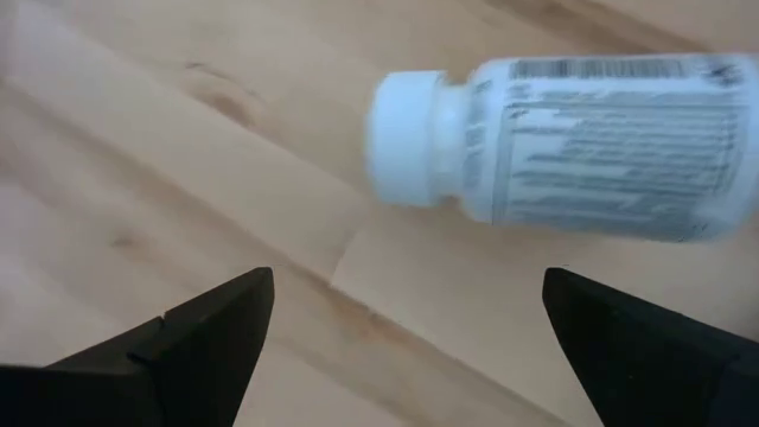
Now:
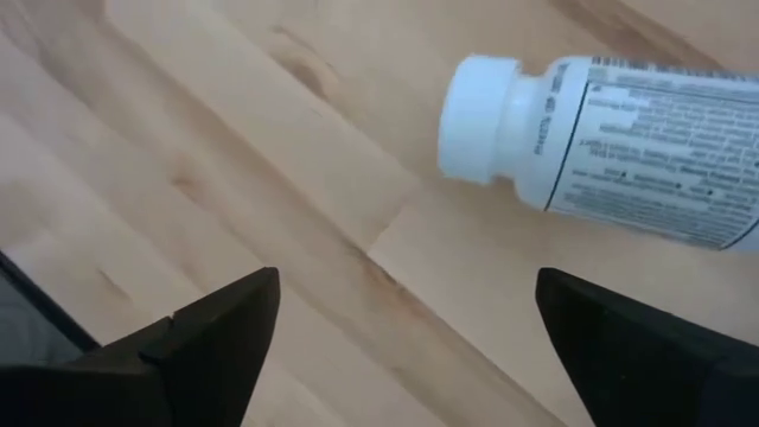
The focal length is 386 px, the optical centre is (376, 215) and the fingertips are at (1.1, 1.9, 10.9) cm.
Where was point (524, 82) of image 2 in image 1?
[450, 93]
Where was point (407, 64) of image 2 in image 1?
[330, 81]
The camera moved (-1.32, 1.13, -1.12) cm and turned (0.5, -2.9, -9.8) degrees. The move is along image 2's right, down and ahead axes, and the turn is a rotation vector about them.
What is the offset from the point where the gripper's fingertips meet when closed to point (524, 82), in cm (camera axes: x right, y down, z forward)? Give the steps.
In image 1: (450, 93)
Lens distortion: small
Corrected for the turn = (450, 93) rotated by (-0.5, 2.9, 9.8) degrees = (490, 111)
Parallax in x = 490 − 524 = -34 px
Pixels from centre = 490 − 376 = 114 px
Depth = (focal length × move right − pixels from centre × move ahead) ÷ parallax = (386 × (-1.32) − 114 × (-1.12)) ÷ (-34) = (-509.52 − (-127.68)) ÷ (-34) = -381.84 ÷ (-34) = 11.2 cm
Right of the camera = (x − centre x) × depth ÷ focal length = (524 − 376) × 11.2 ÷ 386 = 4.3 cm
Down from the camera = (y − centre y) × depth ÷ focal length = (82 − 215) × 11.2 ÷ 386 = -3.9 cm
Offset = (right, down, depth) − fingertips = (4.3, -3.9, 11.2) − (1.1, 1.9, 10.9) = (3.2, -5.8, 0.3) cm
Would closing now pinch that exact spot? no
